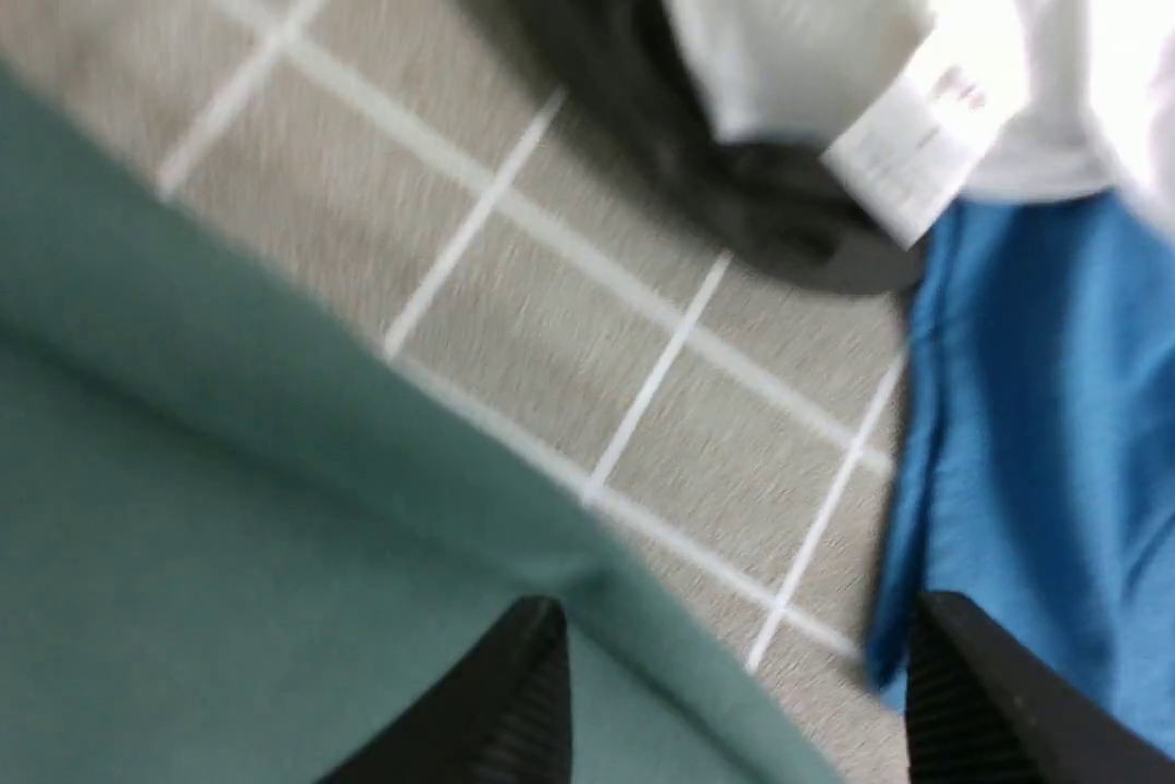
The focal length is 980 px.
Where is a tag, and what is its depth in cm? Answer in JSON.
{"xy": [903, 156], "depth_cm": 21.5}
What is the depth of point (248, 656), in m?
0.192
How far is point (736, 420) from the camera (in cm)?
24.0
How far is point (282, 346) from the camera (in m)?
0.205
